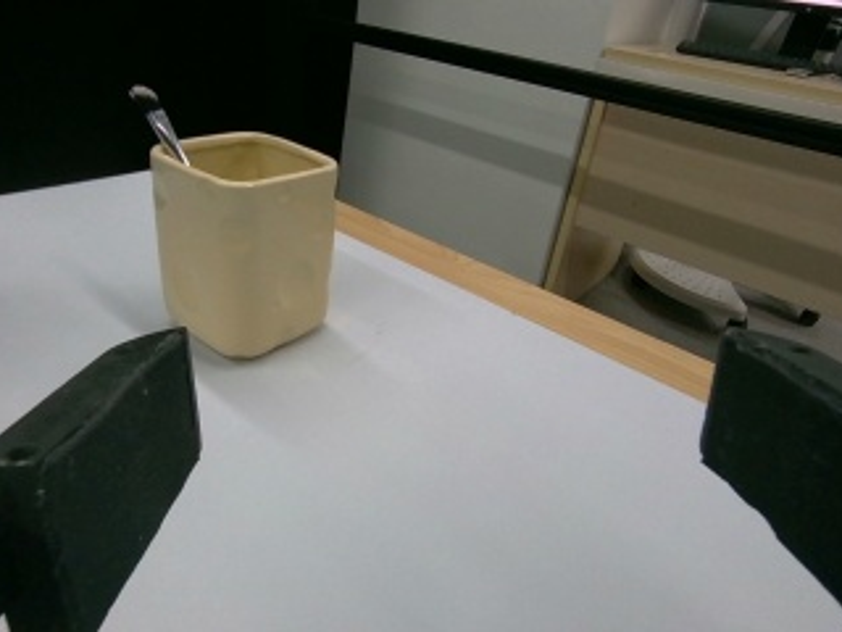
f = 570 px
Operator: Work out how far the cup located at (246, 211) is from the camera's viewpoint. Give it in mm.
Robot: about 279 mm
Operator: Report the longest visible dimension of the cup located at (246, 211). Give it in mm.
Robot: about 137 mm
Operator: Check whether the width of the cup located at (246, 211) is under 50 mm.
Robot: no
